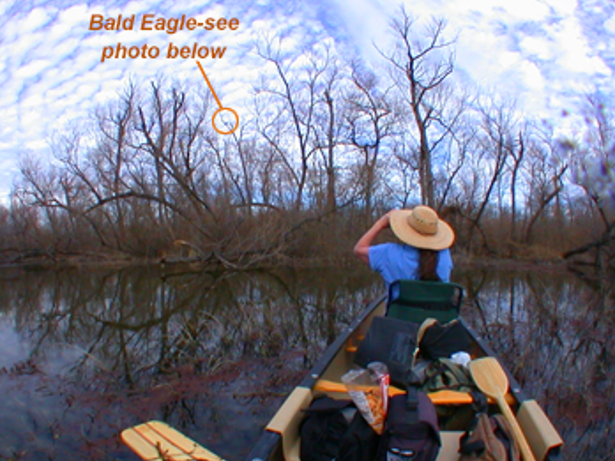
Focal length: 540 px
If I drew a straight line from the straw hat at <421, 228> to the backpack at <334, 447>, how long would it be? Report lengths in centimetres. About 135 cm
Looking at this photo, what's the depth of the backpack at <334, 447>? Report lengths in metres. About 1.58 m
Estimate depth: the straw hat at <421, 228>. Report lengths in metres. About 2.63 m
